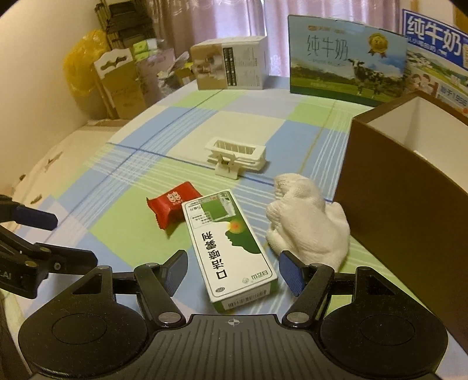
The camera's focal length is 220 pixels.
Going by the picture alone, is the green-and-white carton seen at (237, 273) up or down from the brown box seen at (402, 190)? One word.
down
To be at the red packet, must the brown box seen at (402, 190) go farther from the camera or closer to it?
farther
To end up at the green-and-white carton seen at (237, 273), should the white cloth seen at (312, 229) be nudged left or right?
left
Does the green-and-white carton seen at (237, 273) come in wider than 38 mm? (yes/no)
Yes.
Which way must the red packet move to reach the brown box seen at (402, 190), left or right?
right
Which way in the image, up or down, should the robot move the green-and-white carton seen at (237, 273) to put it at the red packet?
up
